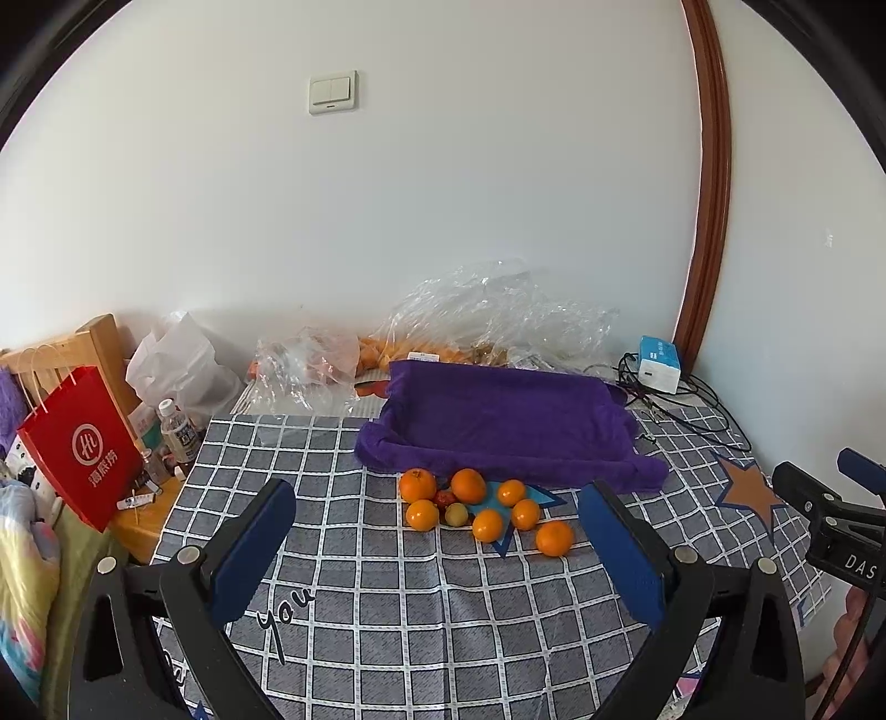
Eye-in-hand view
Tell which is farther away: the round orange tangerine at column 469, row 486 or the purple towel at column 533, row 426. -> Looks like the purple towel.
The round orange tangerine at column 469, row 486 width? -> Maybe 3.8 cm.
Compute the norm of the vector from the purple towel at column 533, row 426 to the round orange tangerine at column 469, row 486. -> It's about 16.9 cm.
